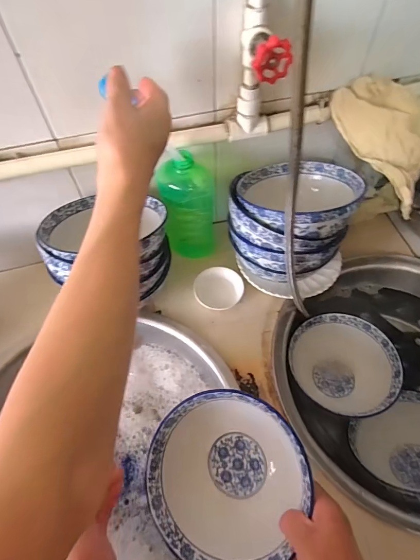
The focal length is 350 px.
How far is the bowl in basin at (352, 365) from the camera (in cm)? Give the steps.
Edge pixels: (289, 365), (402, 365)
True size ≈ 22.0 cm
Size in pixels = 402 − 289 = 113 px
Depth = focal length × true size / size in pixels = 350 × 22.0 / 113 = 68.1 cm
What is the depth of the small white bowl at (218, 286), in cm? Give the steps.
Edge pixels: (193, 288), (244, 288)
True size ≈ 9.8 cm
Size in pixels = 244 − 193 = 51 px
Depth = focal length × true size / size in pixels = 350 × 9.8 / 51 = 67.3 cm
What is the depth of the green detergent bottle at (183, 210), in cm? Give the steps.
Edge pixels: (179, 150), (205, 257)
True size ≈ 20.4 cm
Size in pixels = √((205 − 179)² + (257 − 150)²) = 110 px
Depth = focal length × true size / size in pixels = 350 × 20.4 / 110 = 64.9 cm
